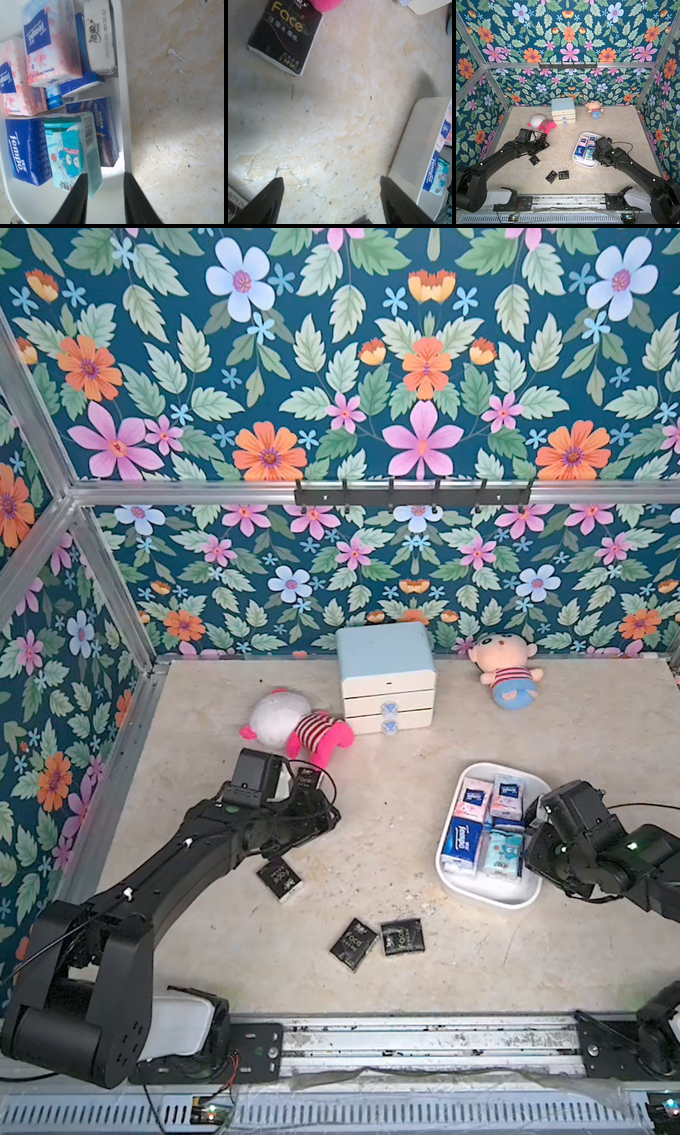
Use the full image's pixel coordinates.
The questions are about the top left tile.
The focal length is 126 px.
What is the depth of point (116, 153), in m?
0.14
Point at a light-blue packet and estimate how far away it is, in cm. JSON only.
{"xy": [72, 151], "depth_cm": 11.3}
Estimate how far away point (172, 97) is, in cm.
13.4
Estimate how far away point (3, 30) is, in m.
0.14
